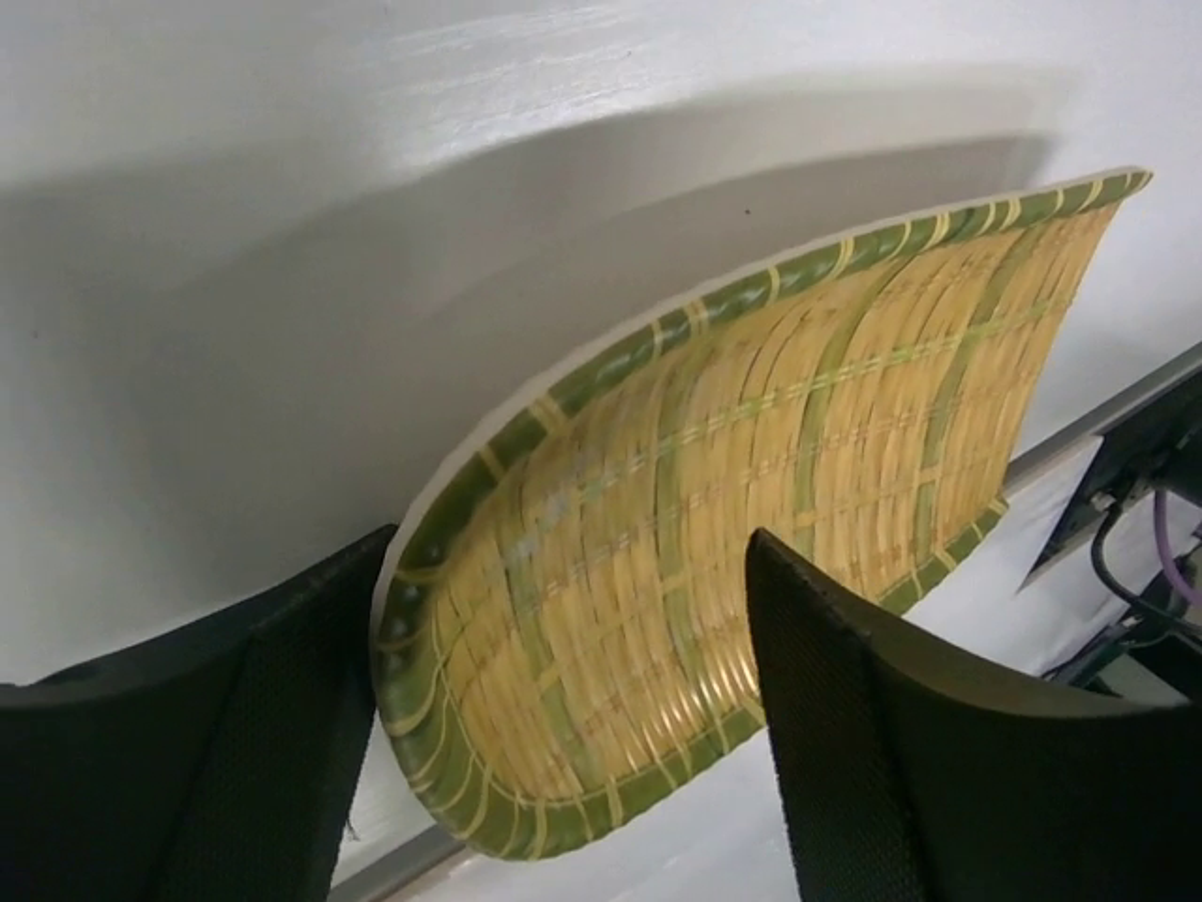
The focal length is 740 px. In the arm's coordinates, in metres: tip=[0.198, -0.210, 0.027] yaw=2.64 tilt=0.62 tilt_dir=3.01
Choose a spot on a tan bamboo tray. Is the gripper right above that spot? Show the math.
Tan bamboo tray: at (829, 399)
Spot straight below the gripper: (547, 513)
Gap right in the picture ≈ 0.084 m
Gap up in the picture ≈ -0.002 m
Picture right, in the arm's axes = (cos(yaw), sin(yaw)) = (cos(2.64), sin(2.64)) = (-0.877, 0.481)
Picture up, in the arm's axes = (-sin(yaw), cos(yaw)) = (-0.481, -0.877)
Move = gap right × picture right + gap up × picture up = 0.084 × (-0.877, 0.481) + (-0.002) × (-0.481, -0.877) = (-0.073, 0.042) m
Target = tip + move = (0.198, -0.210) + (-0.073, 0.042) = (0.125, -0.168) m
Distance to move = √((-0.073)² + 0.042²) = 0.084 m
Lined up (within 0.02 m)? 0.084 ≥ 0.02, so no
